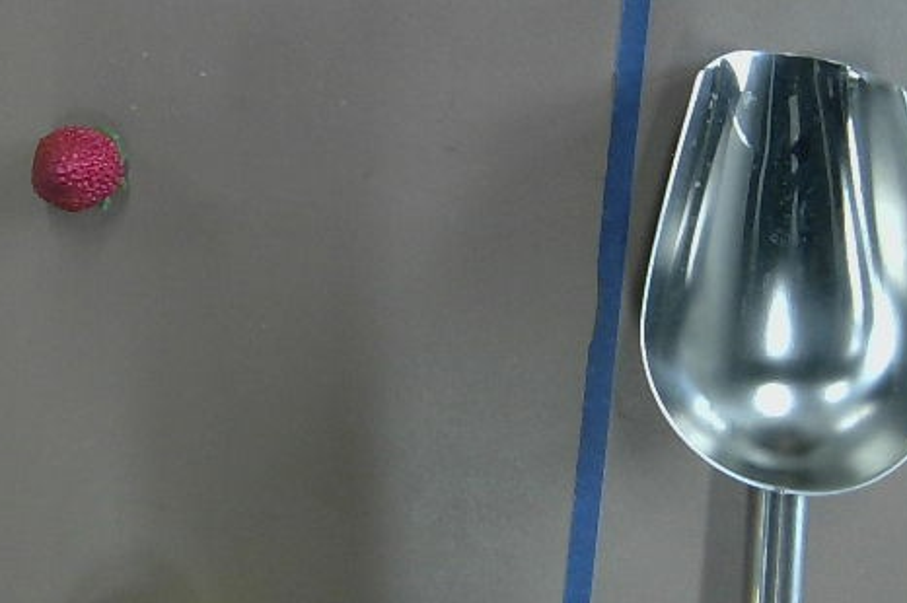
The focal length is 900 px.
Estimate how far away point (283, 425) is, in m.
0.34
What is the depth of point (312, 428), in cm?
34.2
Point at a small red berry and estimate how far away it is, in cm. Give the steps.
Location: (76, 164)
Edges: (32, 169), (125, 169)
Size in pixels = 125 − 32 = 93 px
Physical size ≈ 3.2 cm
Distance = focal length × physical size / size in pixels = 900 × 3.2 / 93 = 31.0 cm
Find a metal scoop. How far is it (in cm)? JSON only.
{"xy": [795, 339], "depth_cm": 30.6}
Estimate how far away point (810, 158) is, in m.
0.31
